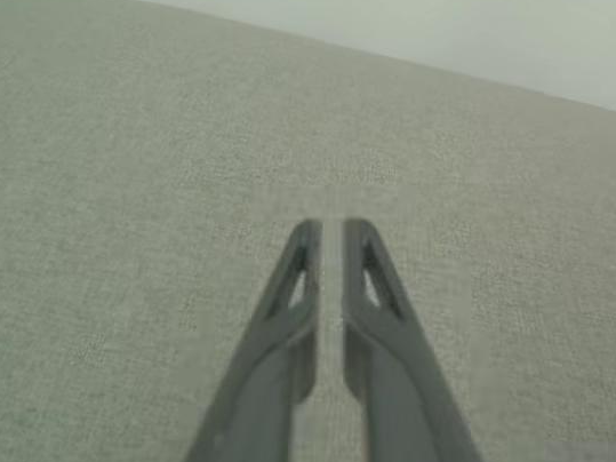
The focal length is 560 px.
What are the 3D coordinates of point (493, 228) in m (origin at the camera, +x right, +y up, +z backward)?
(0.099, 0.002, -0.298)

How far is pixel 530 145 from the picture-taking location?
37.0cm

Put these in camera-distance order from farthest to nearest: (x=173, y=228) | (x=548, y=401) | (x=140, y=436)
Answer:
1. (x=173, y=228)
2. (x=548, y=401)
3. (x=140, y=436)

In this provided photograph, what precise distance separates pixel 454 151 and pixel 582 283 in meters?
0.11

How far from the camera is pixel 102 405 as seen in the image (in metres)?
0.21

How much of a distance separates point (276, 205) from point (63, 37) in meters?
0.23

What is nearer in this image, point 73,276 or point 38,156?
point 73,276

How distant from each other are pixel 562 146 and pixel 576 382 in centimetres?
19.4

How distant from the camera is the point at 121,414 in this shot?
207 mm

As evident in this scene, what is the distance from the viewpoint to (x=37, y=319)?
0.23m

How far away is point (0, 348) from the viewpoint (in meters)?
0.21

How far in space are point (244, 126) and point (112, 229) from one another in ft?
0.35

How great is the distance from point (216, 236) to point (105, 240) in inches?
1.93

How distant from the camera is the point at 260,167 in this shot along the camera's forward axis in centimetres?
30.3

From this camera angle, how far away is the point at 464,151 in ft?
1.15

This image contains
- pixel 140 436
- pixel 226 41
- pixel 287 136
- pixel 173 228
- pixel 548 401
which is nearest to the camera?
pixel 140 436

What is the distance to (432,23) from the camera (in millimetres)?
608

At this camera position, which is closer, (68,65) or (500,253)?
(500,253)

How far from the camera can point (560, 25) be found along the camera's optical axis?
0.59 meters

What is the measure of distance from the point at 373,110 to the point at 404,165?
6.2cm

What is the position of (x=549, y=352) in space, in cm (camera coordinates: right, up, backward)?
(10.6, -5.4, -24.9)

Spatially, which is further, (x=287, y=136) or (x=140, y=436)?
(x=287, y=136)

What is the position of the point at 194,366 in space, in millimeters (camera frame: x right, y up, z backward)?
(-44, -52, -221)
